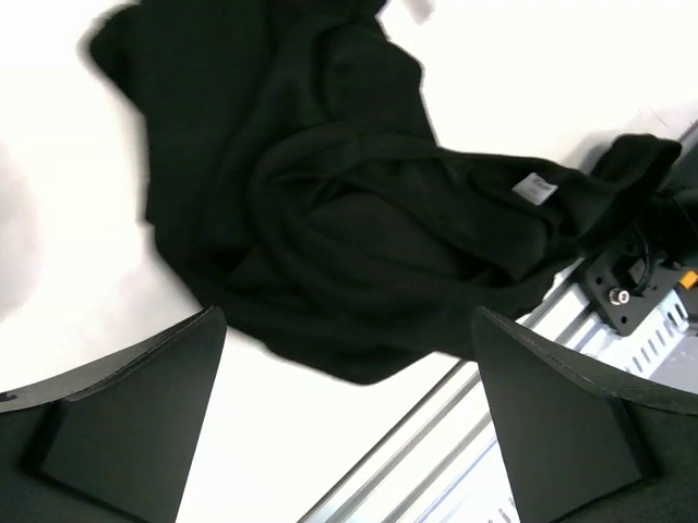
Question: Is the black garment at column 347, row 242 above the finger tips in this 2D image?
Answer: Yes.

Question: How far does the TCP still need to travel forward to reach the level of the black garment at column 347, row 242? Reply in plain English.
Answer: 2.9 inches ahead.

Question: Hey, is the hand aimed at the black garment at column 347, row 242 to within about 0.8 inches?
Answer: no

